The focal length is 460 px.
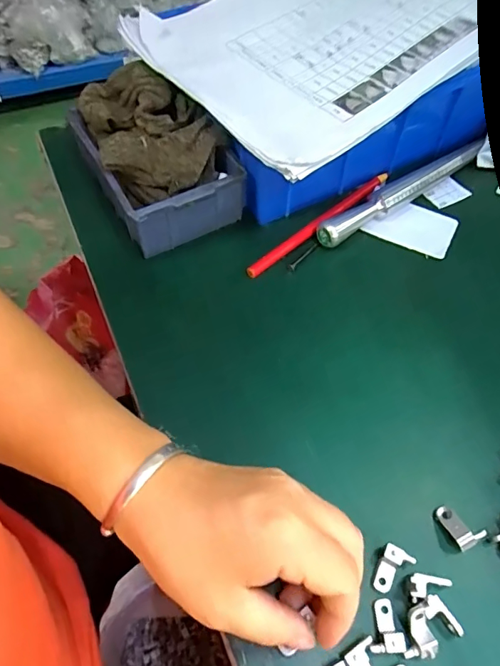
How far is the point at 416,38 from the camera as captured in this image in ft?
1.153

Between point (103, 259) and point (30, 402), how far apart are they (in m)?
0.169

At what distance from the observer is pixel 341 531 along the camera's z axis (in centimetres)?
21.7

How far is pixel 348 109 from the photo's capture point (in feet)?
1.063

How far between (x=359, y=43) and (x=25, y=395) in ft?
1.134

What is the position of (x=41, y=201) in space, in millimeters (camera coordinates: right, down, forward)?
(-685, -432, 1525)

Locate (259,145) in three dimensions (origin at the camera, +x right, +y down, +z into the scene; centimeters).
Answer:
(0.6, -12.3, 30.5)

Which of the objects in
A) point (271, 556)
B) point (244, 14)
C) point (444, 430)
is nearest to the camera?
point (271, 556)

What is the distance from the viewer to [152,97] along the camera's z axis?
36.6 centimetres

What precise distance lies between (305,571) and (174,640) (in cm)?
60.8

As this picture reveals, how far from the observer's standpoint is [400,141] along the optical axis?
399 mm

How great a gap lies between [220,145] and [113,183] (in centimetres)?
8.8

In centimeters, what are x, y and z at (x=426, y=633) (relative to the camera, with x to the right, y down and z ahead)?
(8.9, 15.2, 23.5)

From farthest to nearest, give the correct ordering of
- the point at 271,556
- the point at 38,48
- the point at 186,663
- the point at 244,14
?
the point at 38,48
the point at 186,663
the point at 244,14
the point at 271,556

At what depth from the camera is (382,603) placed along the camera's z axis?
0.814 feet

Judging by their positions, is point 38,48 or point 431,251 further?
point 38,48

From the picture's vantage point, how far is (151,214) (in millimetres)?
328

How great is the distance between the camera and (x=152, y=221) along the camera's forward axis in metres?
0.334

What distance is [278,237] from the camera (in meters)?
0.380

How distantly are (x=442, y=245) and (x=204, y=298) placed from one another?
7.90 inches

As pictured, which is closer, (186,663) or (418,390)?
(418,390)

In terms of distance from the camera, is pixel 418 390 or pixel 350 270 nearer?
pixel 418 390

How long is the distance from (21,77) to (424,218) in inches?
78.54
